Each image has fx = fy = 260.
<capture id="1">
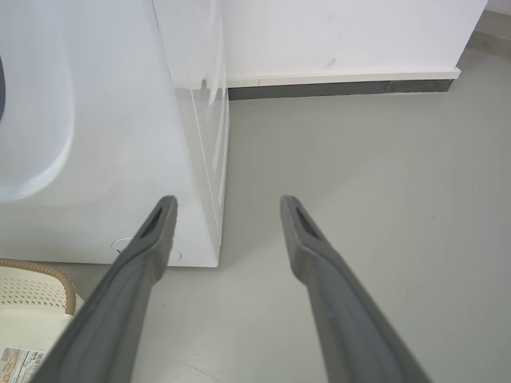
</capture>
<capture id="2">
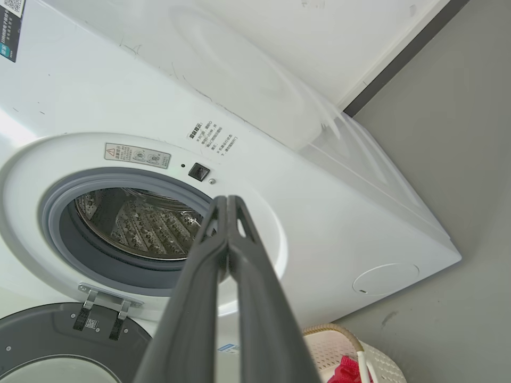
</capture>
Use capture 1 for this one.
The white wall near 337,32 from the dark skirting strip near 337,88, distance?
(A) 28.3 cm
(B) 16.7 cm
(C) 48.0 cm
(B) 16.7 cm
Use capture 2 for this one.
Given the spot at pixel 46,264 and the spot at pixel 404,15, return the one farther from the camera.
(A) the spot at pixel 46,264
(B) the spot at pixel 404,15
(B) the spot at pixel 404,15
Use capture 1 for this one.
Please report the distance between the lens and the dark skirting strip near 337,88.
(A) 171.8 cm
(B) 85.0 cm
(B) 85.0 cm
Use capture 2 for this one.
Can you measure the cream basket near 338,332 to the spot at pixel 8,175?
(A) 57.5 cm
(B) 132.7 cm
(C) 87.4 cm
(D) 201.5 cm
(A) 57.5 cm
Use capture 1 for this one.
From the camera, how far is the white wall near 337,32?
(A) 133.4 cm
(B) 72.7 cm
(B) 72.7 cm
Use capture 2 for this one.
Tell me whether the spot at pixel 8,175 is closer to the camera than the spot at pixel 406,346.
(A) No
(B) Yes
(B) Yes
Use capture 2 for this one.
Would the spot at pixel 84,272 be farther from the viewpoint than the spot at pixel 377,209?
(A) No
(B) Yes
(B) Yes
